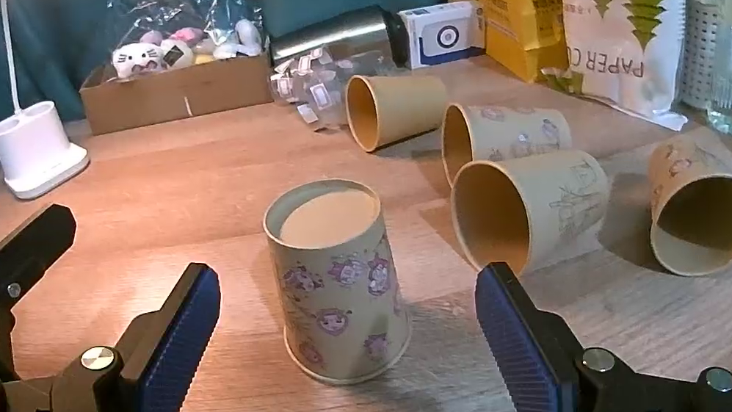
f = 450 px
If the camera pans right, will the white desk lamp drift toward the middle of the frame?
no

If the white desk lamp were picked up and set down right beside the cup, would it have moved mostly toward the camera or away from the camera?
toward the camera

Would the cup take up more of the picture if it were relocated to the white desk lamp's position?
no

Would rotating the camera to the right push the white desk lamp further from the centre of view?
yes

